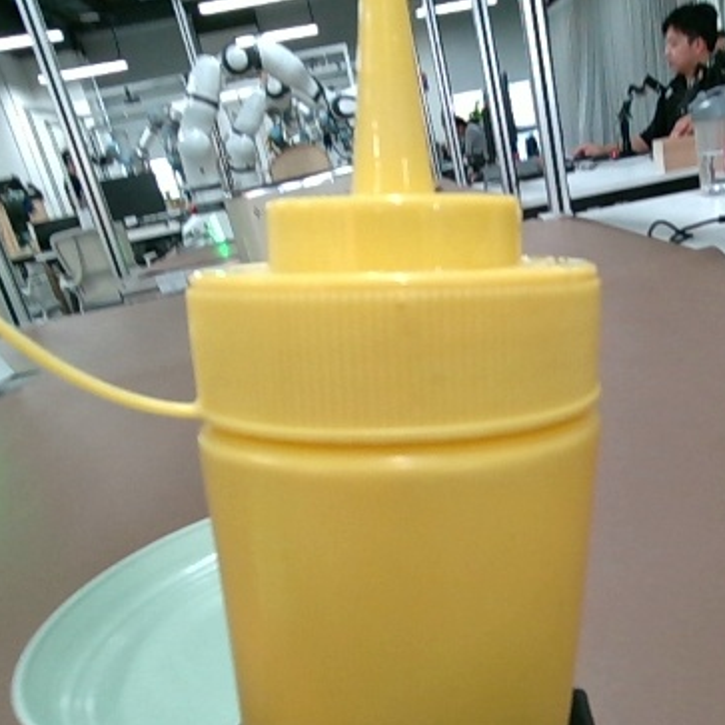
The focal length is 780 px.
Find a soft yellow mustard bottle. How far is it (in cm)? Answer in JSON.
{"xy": [398, 374], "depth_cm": 8.9}
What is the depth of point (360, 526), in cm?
9.3
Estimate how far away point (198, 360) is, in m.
0.097
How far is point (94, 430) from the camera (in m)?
0.739
